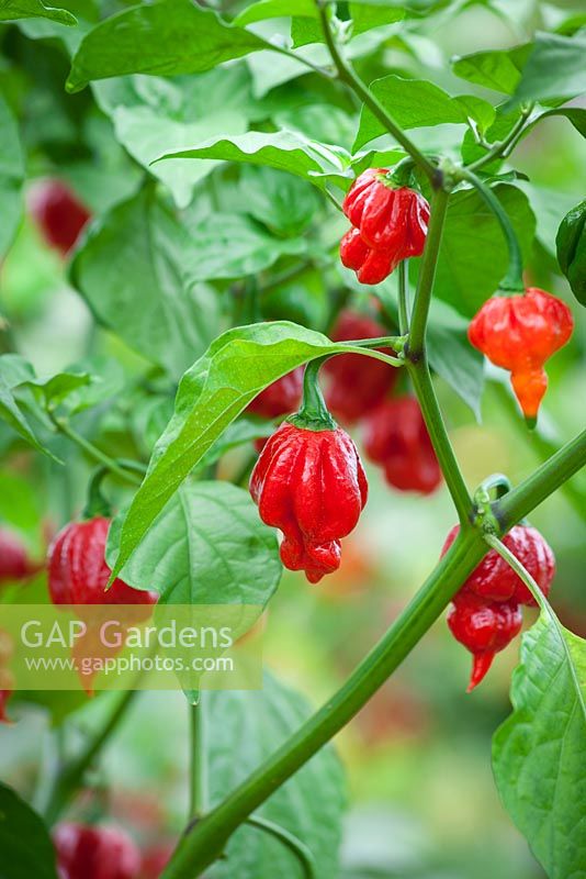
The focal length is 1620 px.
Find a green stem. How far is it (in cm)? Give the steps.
Pixel: (426, 275)
Opposite edges: (413, 358), (441, 189)
Span in the image = sqrt((441 - 413)^2 + (358 - 189)^2) = 171 px
True span ≈ 5.1 cm
Depth = focal length * true span / span in the image = 1620 * 5.1 / 171 = 48.3 cm
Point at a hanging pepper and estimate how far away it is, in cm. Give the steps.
Pixel: (310, 486)
Opposite edges: (310, 365), (312, 582)
Span in the image = sqrt((312 - 310)^2 + (582 - 365)^2) = 217 px
True span ≈ 6.8 cm
Depth = focal length * true span / span in the image = 1620 * 6.8 / 217 = 50.8 cm
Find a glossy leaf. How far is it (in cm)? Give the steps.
Pixel: (214, 409)
Opposite edges: (115, 569), (286, 323)
Span in the image = sqrt((286 - 115)^2 + (569 - 323)^2) = 300 px
True span ≈ 8.6 cm
Depth = focal length * true span / span in the image = 1620 * 8.6 / 300 = 46.4 cm
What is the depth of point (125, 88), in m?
0.657
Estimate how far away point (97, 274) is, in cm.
66.9
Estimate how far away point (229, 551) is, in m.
0.542
